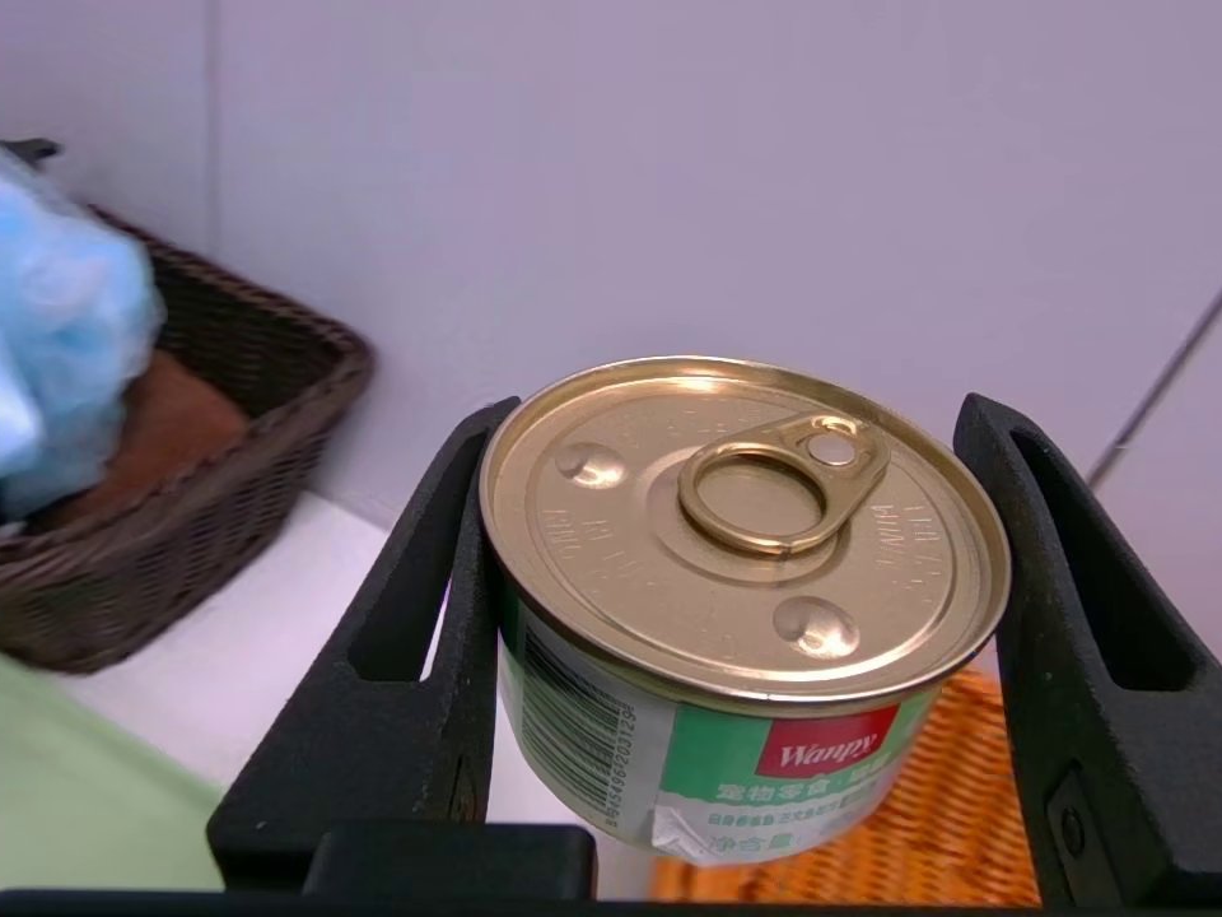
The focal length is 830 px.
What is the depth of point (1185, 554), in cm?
30.3
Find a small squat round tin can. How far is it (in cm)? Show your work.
Pixel: (750, 543)
Opposite edges: (503, 632), (1008, 576)
Apparent size = √((1008 - 503)² + (632 - 576)²) = 508 px
True size ≈ 5.8 cm
Depth = focal length × true size / apparent size = 830 × 5.8 / 508 = 9.5 cm
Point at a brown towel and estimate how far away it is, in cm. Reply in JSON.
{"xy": [183, 422], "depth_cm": 34.2}
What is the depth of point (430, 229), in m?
0.36
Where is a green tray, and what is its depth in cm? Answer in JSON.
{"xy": [3, 794], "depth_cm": 28.5}
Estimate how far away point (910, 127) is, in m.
0.27
